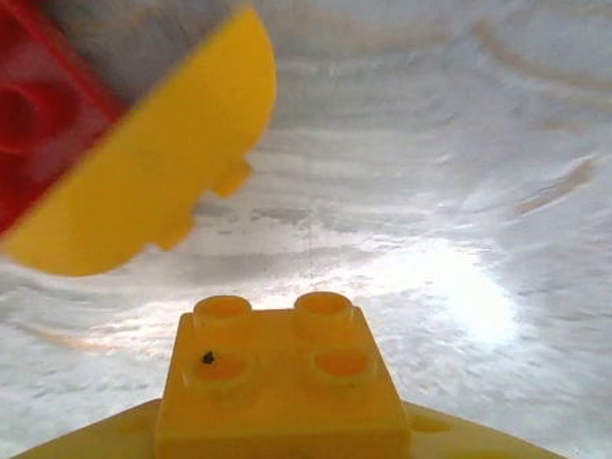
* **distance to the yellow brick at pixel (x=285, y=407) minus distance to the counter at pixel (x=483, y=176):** -78 millimetres
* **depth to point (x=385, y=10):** 125 millimetres
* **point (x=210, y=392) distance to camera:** 64 millimetres
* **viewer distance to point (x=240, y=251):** 137 millimetres
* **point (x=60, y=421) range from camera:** 143 millimetres
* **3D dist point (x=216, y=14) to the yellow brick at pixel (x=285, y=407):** 90 millimetres
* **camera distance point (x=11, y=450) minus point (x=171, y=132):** 48 millimetres
